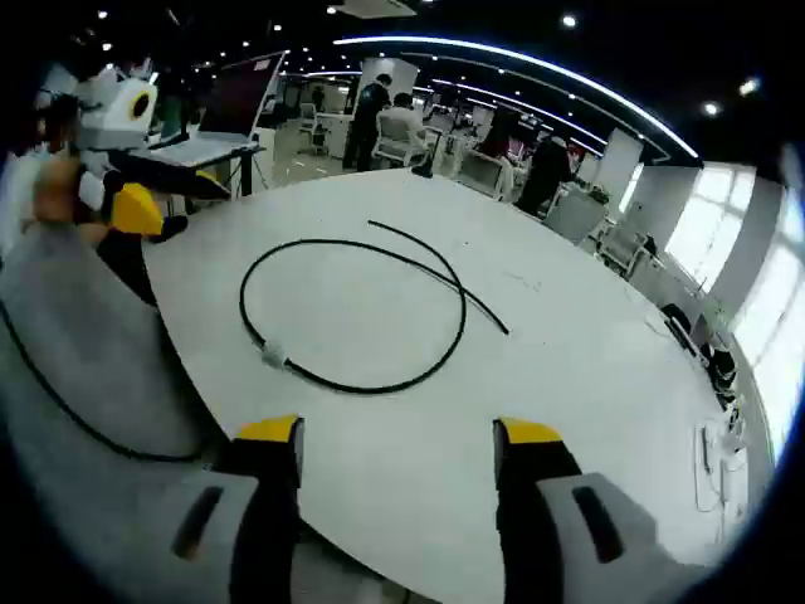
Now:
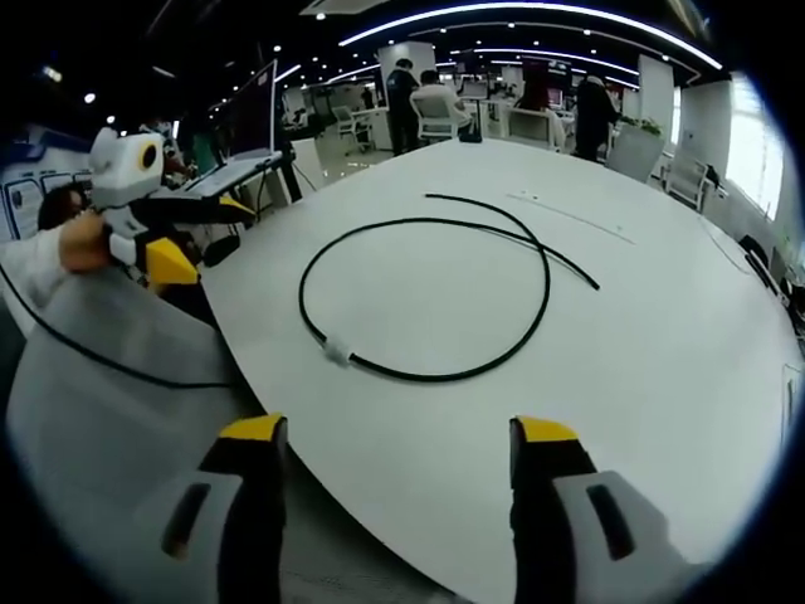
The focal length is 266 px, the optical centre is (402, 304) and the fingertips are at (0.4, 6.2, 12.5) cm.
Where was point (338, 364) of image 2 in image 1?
[274, 367]
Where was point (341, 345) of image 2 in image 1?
[279, 350]
